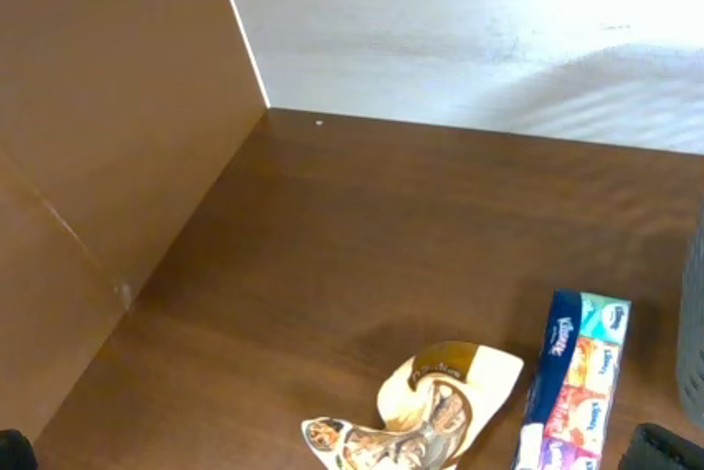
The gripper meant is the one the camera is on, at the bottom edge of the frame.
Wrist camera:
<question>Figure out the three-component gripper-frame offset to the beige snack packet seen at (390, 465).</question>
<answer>Right: 34 millimetres, down: 306 millimetres, forward: 292 millimetres.</answer>
